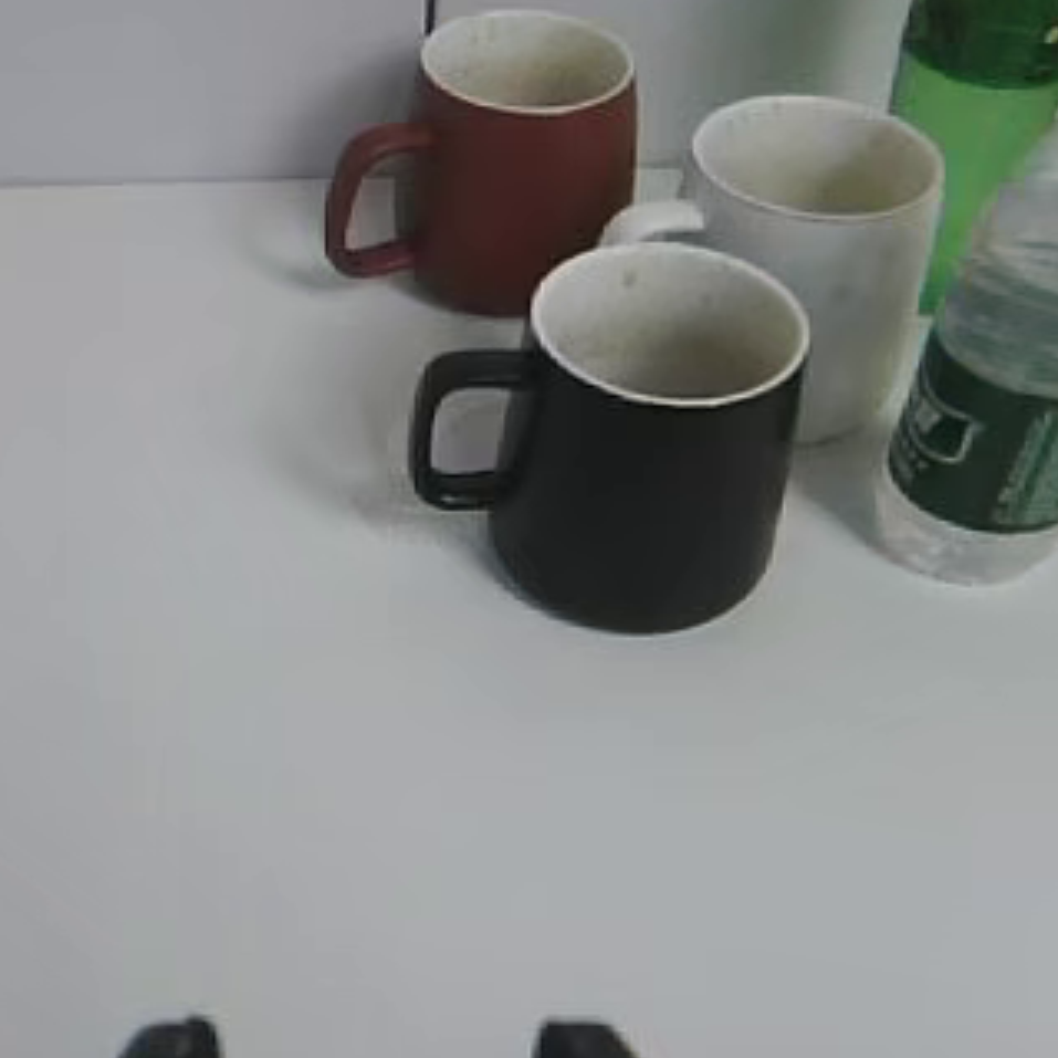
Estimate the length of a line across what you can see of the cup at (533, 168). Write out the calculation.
Physical size ≈ 9.1 cm
Endpoints: (389, 126), (627, 196)
Apparent size = √((627 - 389)² + (196 - 126)²) = 248 px
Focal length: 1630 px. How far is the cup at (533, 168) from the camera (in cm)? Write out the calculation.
Depth = focal length · physical size / apparent size = 1630 · 9.1 / 248 = 59.8 cm
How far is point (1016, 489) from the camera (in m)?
0.486
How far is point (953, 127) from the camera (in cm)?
57.0
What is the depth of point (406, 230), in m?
0.619
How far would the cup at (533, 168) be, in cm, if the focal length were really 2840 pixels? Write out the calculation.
Depth = focal length · physical size / apparent size = 2840 · 9.1 / 248 = 104.2 cm
